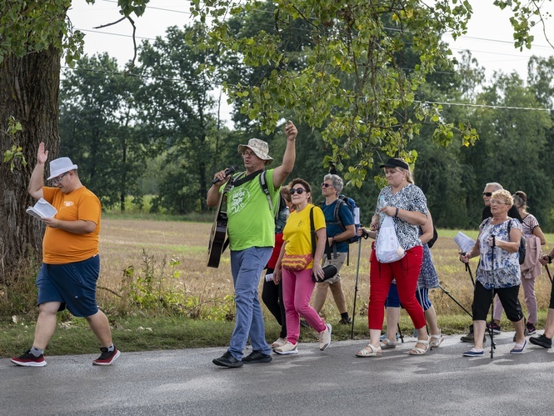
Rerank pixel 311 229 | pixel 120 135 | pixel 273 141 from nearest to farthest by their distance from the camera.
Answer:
pixel 311 229 → pixel 273 141 → pixel 120 135

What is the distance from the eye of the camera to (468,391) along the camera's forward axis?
22.0 ft

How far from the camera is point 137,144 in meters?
72.8

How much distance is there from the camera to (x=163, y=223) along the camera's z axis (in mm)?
58439

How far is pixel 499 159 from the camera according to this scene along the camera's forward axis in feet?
225

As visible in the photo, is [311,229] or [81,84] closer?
[311,229]

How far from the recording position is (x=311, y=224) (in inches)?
342

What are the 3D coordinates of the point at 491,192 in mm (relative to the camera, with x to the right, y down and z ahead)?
(2587, -181, 10173)

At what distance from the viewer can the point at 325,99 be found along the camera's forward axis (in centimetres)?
1081

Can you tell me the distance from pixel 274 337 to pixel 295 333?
85cm

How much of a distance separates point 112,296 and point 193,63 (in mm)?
60342

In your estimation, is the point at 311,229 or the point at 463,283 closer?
the point at 311,229

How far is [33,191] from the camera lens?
7738mm

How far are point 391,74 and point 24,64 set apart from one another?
187 inches

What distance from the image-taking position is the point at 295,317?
8.75 metres

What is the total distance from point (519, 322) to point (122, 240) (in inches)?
1107

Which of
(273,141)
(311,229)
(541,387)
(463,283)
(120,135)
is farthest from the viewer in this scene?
(120,135)

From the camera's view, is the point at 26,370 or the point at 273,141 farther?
the point at 273,141

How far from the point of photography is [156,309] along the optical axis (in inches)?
414

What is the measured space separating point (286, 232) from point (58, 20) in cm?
306

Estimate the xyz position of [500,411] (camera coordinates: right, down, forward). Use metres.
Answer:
(1.60, 1.46, 6.03)

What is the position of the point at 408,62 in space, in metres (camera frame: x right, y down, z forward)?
(9.52, -10.49, 61.02)

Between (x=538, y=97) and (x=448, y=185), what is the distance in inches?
773
